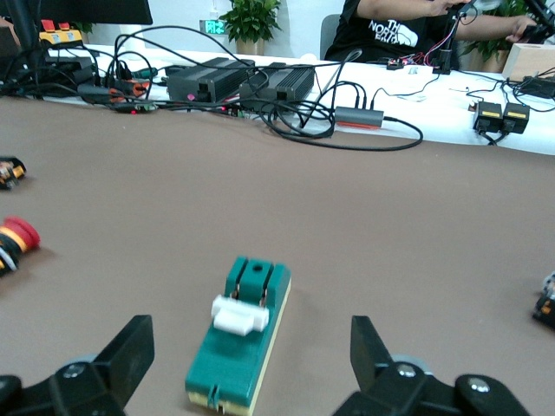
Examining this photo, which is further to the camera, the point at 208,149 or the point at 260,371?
the point at 208,149

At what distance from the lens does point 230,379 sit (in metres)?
0.213

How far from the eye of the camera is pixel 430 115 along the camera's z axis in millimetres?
750

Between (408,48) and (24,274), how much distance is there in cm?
172.3

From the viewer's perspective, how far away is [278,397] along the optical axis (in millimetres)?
232

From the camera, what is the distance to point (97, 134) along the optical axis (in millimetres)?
608

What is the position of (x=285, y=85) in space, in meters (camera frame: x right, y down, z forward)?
(0.012, -0.265, 0.701)

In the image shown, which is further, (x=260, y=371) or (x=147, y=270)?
(x=147, y=270)

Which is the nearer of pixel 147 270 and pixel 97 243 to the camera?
pixel 147 270

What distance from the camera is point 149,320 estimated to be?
14.8 cm

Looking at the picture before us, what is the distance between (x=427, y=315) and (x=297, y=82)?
0.576 meters

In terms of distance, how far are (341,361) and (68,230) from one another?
32.8 centimetres

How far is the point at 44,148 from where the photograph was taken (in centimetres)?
55.6

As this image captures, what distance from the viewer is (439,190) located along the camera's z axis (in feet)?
1.524

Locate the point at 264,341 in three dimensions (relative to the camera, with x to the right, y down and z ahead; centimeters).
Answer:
(-1.1, 9.1, 23.5)

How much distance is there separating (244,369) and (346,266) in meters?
0.159

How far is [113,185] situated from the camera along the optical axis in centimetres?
46.1

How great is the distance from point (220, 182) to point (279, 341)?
26.5 centimetres

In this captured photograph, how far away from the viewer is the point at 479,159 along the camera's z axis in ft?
1.778

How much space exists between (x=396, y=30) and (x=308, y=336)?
1662 mm

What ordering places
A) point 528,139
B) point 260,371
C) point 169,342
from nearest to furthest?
point 260,371 → point 169,342 → point 528,139

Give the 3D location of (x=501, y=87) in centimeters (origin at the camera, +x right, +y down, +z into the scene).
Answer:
(63.0, -35.2, 94.6)

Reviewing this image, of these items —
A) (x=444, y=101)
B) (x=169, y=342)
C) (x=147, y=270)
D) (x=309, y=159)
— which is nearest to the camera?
(x=169, y=342)
